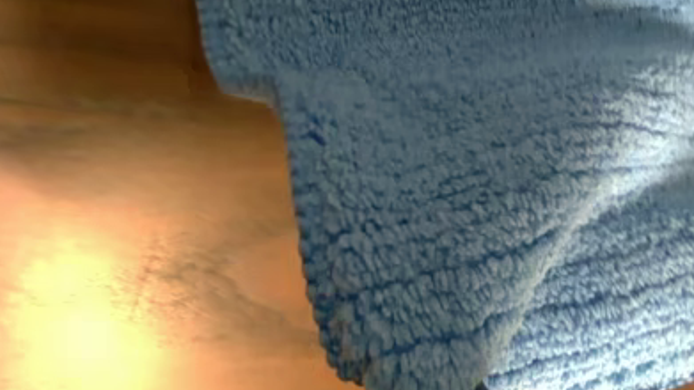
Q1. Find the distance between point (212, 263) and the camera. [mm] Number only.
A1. 136

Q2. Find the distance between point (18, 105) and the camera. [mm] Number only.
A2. 110

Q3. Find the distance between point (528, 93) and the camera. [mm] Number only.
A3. 124

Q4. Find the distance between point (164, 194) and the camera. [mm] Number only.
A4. 125

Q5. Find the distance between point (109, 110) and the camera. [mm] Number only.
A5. 115

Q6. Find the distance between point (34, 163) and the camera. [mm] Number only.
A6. 114

